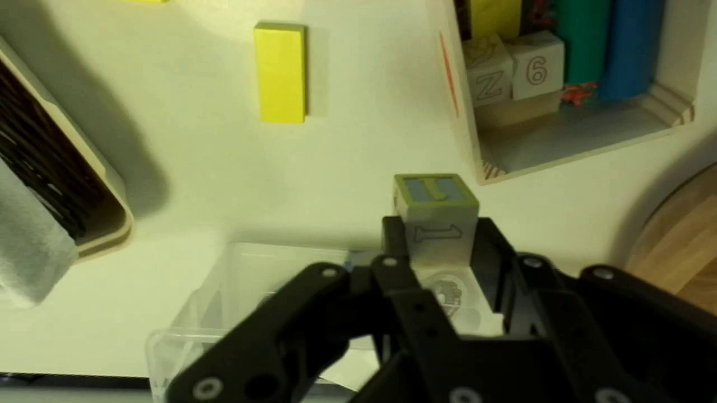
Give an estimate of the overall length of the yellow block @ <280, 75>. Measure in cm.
approx. 6.1 cm
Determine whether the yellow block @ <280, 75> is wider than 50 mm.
no
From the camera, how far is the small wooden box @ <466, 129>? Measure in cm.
approx. 23.5 cm
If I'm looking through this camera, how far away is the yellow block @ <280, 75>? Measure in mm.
approx. 259 mm
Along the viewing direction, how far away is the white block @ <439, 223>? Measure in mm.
approx. 159 mm
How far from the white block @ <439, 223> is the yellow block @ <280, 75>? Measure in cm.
approx. 15.6 cm
